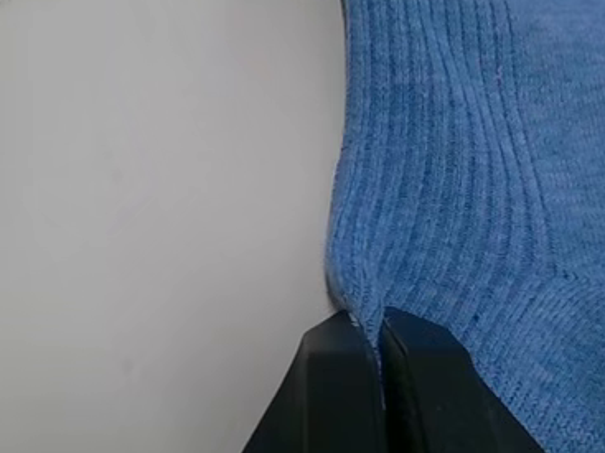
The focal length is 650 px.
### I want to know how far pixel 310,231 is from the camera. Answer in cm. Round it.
around 10 cm

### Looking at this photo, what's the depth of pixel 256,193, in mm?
around 105 mm

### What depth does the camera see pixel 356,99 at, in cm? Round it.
around 11 cm

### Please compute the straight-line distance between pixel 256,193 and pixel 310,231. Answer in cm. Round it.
around 1 cm

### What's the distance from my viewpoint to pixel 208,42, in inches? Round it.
around 5 in

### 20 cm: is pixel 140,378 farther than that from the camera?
no

